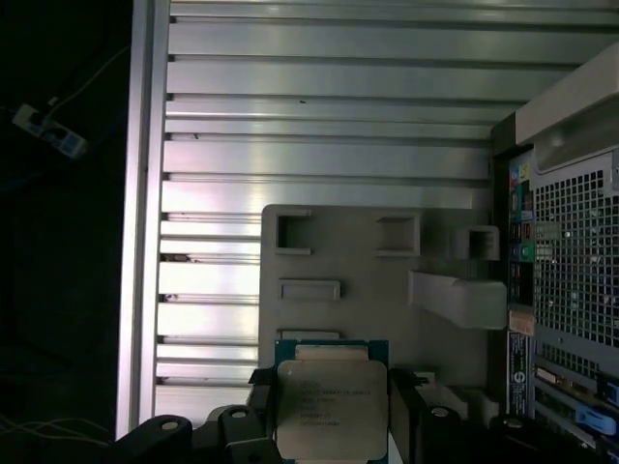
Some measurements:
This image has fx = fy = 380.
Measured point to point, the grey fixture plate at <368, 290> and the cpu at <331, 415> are 22 centimetres apart.
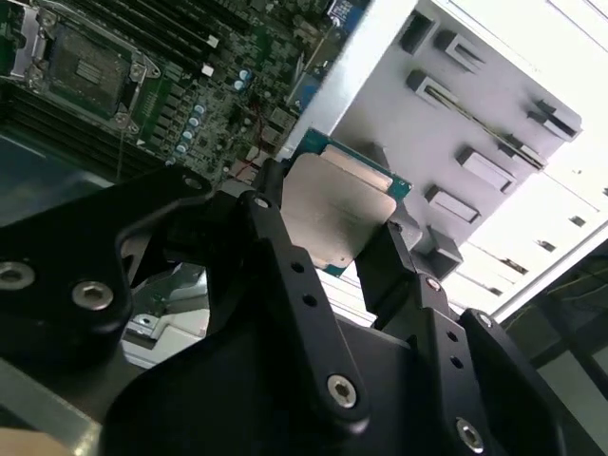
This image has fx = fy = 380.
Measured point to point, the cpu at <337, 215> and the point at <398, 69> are 23 centimetres apart.
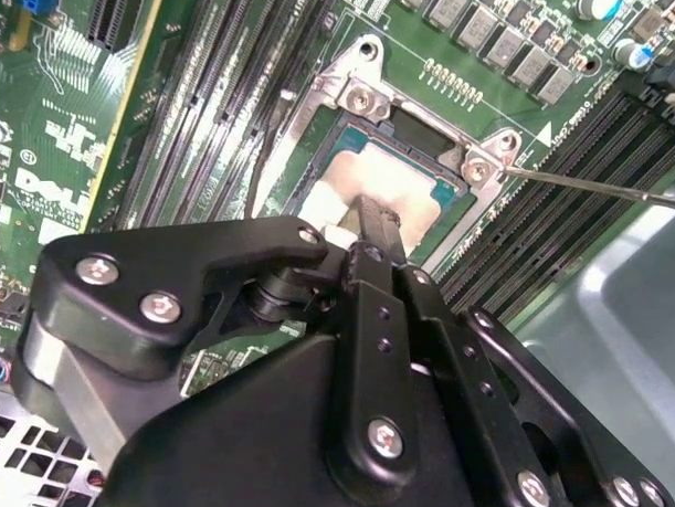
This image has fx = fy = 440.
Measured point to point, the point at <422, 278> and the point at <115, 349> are 9 centimetres apart.
